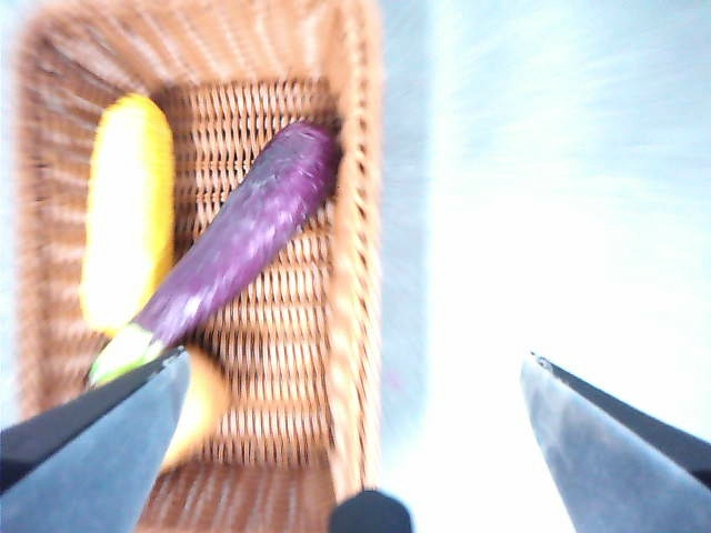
In a straight line, how far is the purple eggplant near x=250, y=234 from the fingertips?
13.6 centimeters
